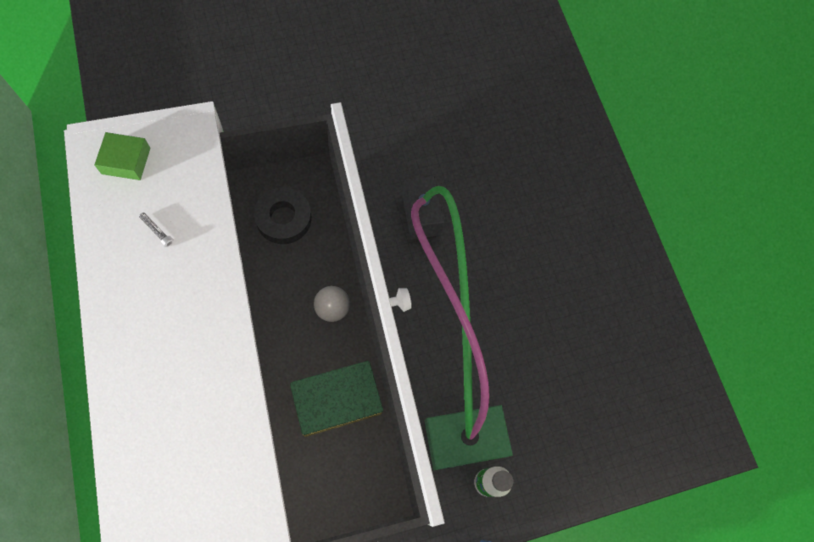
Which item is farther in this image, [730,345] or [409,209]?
[730,345]

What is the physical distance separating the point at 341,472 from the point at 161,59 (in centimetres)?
97.4

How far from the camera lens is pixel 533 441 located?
111.7 cm

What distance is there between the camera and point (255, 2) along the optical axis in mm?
1376

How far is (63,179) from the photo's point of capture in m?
1.893

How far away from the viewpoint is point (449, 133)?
1306 millimetres

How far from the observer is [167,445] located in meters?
0.620

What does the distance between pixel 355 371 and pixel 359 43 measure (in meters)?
0.859

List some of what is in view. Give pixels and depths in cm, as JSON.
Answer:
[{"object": "bolt", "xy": [157, 230], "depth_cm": 68.0}, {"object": "bottle", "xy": [493, 482], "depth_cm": 96.9}]

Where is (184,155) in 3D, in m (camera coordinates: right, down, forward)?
(-0.248, -0.129, 0.722)

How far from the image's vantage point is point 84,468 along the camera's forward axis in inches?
64.50

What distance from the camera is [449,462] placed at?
1.053 m

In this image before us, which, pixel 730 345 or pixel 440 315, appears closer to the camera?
pixel 440 315

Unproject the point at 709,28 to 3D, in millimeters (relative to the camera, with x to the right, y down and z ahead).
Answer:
(1057, -849, 2262)

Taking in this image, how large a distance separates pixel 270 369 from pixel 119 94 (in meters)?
0.805

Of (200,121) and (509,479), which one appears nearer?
(200,121)

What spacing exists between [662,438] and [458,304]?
0.481 meters

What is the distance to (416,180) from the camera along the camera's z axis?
1192 mm
